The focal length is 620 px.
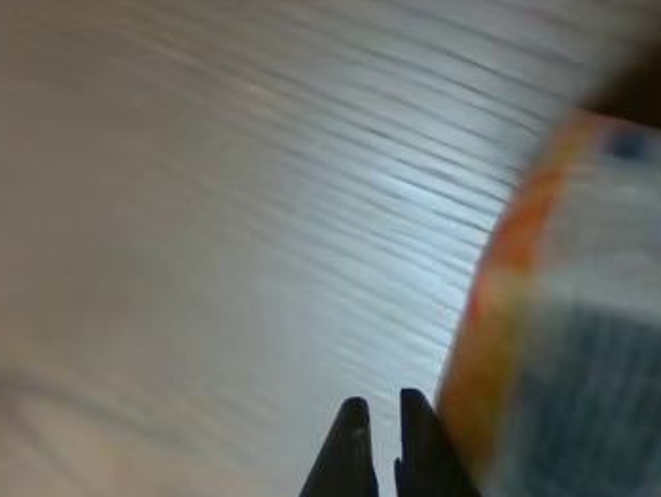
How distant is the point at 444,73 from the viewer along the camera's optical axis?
109 mm

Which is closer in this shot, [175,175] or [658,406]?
[658,406]

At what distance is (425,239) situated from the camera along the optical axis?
0.127m

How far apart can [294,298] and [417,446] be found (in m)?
0.080

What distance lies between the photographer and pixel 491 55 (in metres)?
0.103

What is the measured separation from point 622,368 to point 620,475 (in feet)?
0.051

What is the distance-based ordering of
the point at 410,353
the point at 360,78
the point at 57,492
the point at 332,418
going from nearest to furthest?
the point at 360,78 → the point at 410,353 → the point at 332,418 → the point at 57,492

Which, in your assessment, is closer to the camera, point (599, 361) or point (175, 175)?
point (599, 361)

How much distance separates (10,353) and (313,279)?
14.6cm

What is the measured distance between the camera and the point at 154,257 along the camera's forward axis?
0.558ft

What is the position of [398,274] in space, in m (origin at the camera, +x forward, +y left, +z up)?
(0.134, -0.015, -0.005)

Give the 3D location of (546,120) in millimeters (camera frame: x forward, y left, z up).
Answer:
(104, -38, 22)

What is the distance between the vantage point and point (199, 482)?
0.213 metres

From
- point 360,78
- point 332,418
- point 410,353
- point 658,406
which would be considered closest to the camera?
point 658,406

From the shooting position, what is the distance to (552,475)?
8.0 cm

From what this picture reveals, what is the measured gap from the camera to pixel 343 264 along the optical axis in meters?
0.140

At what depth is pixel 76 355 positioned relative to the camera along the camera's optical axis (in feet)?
0.697

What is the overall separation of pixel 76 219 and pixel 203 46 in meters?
0.074

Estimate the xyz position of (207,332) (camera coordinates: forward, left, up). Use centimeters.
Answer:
(17.4, 3.4, -2.3)

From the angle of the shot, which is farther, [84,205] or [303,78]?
[84,205]

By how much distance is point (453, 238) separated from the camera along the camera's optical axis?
124 millimetres

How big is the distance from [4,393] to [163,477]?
0.078 metres
